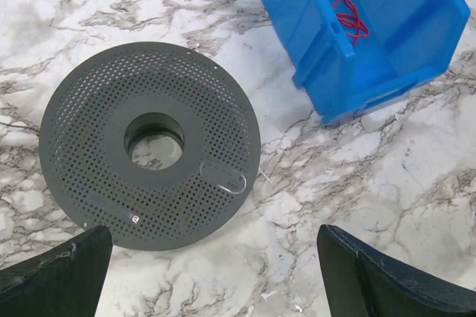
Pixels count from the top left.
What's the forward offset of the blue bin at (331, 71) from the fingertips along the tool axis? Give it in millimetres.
About 228 millimetres
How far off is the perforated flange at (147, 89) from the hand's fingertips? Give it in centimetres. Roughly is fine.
About 23 centimetres
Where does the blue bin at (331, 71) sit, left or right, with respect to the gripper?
Right
